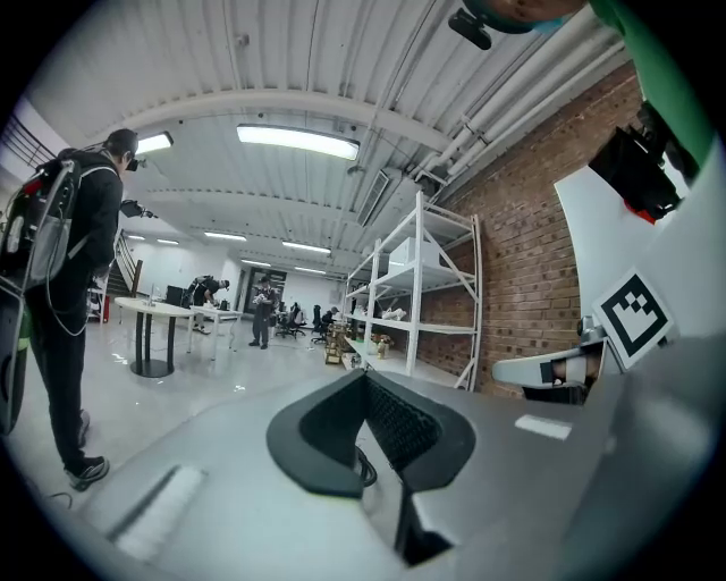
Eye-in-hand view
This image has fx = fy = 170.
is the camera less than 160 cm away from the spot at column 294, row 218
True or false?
false
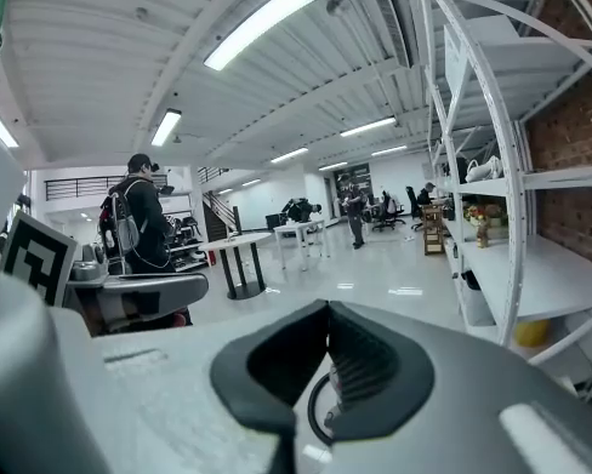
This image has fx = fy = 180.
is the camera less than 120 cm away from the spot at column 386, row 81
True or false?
false
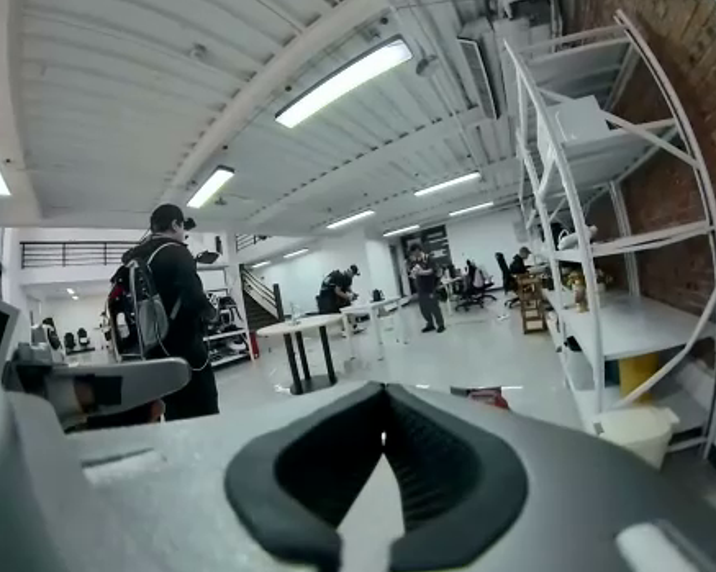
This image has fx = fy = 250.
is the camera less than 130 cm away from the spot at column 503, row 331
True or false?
false
